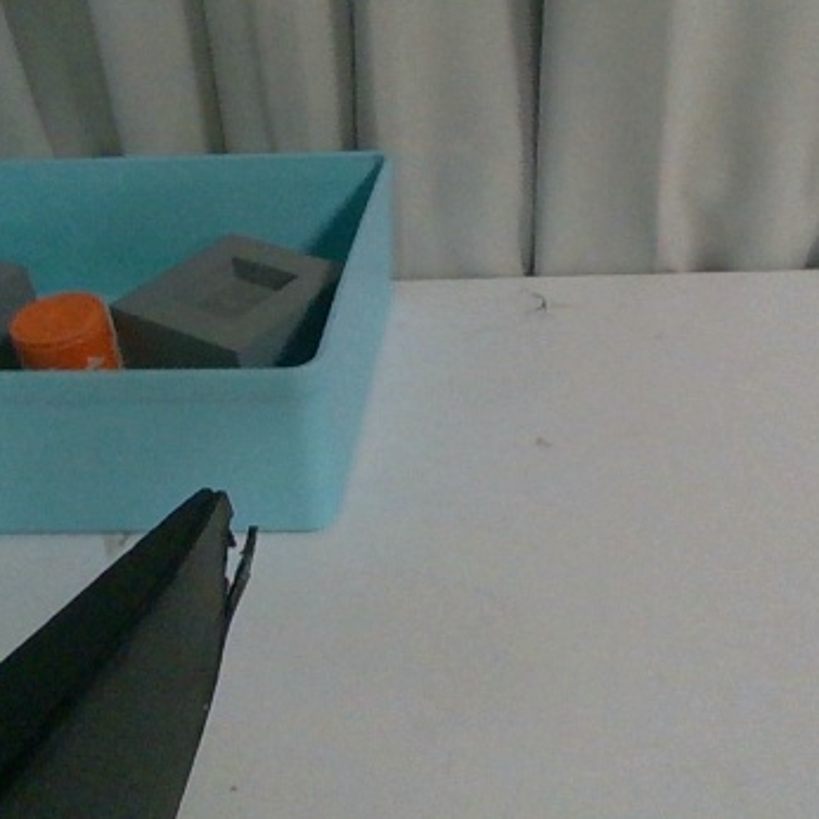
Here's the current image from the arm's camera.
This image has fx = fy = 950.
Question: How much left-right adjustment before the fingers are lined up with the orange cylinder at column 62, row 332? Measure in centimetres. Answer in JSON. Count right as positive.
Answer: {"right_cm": -22.3}

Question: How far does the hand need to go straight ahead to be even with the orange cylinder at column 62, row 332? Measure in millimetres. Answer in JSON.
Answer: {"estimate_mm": 310}

